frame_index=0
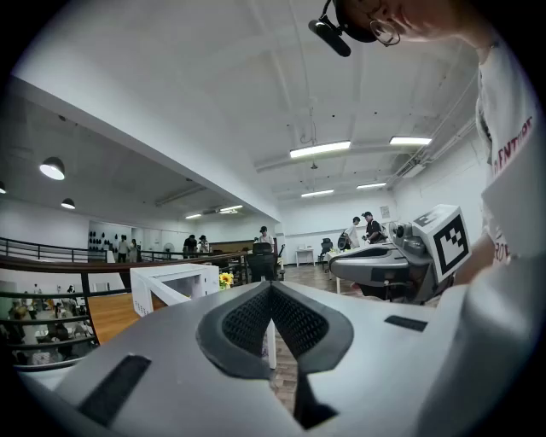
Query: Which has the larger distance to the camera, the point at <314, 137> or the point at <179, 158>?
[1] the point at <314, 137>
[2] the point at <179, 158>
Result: [1] the point at <314, 137>
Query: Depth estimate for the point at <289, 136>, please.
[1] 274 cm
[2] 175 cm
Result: [1] 274 cm
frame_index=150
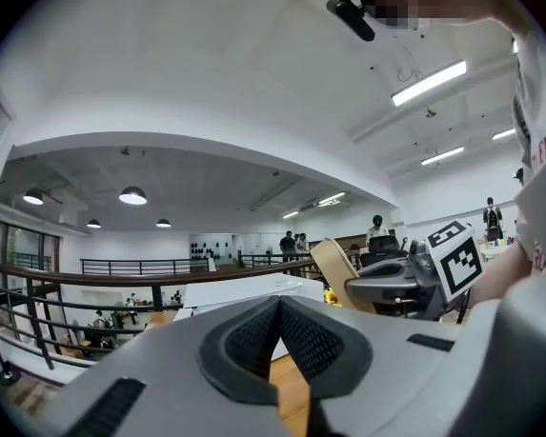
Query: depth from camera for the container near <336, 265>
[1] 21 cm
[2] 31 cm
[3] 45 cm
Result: [1] 21 cm
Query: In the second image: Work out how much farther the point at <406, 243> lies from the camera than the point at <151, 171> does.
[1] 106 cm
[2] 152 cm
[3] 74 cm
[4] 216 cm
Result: [3] 74 cm
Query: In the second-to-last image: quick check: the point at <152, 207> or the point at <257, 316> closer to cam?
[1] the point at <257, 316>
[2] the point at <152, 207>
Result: [1] the point at <257, 316>
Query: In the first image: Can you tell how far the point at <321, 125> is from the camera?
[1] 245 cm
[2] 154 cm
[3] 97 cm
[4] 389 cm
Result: [1] 245 cm
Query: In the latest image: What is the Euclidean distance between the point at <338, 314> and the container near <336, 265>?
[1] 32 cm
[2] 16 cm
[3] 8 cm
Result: [2] 16 cm
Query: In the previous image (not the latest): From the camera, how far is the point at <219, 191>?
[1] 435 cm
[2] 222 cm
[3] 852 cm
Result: [2] 222 cm
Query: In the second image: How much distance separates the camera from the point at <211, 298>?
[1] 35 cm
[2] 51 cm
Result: [1] 35 cm
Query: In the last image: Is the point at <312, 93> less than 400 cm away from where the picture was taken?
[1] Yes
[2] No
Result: [1] Yes
